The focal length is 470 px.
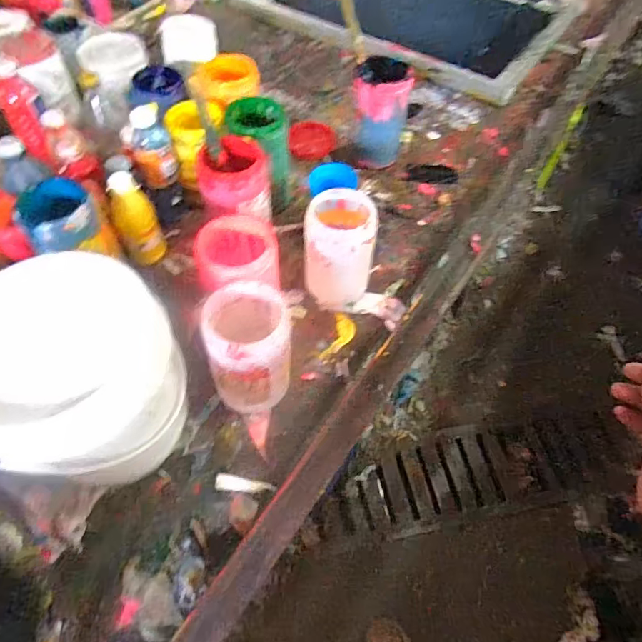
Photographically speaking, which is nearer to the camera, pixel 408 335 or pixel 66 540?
pixel 66 540

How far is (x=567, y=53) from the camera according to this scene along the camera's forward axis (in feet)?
3.61

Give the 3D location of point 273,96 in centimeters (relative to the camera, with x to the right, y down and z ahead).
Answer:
(-10.1, -48.4, 100.3)

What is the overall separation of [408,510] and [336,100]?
1187mm

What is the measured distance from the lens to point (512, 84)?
100.4cm

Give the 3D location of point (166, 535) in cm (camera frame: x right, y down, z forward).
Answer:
(-17.4, 24.1, 53.5)

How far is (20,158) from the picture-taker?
655mm

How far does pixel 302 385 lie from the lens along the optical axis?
2.089 ft

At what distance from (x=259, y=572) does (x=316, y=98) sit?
2.928 ft

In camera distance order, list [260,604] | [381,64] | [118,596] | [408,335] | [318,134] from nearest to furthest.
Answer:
[118,596], [408,335], [381,64], [318,134], [260,604]

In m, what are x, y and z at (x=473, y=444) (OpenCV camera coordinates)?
(0.519, 0.420, 1.622)

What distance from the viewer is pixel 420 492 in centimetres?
150.0

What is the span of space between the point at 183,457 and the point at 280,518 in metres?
0.14

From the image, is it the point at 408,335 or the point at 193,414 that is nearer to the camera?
the point at 193,414

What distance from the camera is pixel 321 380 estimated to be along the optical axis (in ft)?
2.10

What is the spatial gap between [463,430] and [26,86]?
5.032 ft

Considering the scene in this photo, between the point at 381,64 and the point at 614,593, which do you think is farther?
the point at 614,593

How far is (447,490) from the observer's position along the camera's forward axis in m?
1.50

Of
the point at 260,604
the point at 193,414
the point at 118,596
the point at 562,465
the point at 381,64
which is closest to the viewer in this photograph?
the point at 118,596

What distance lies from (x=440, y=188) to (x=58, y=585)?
0.80m

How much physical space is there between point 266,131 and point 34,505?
0.55 metres

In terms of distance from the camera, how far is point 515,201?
2.13 metres

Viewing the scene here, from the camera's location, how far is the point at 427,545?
1440mm
